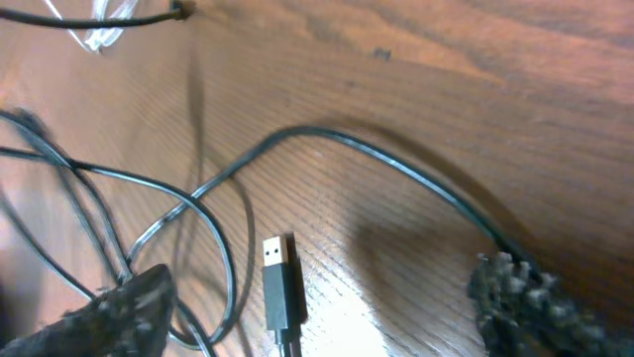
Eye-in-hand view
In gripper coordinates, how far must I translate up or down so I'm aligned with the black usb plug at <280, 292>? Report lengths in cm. 3.3 centimeters down
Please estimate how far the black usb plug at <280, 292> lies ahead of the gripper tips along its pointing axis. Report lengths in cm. 3.5 centimeters
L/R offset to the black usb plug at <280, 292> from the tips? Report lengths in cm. 1.5 centimeters left
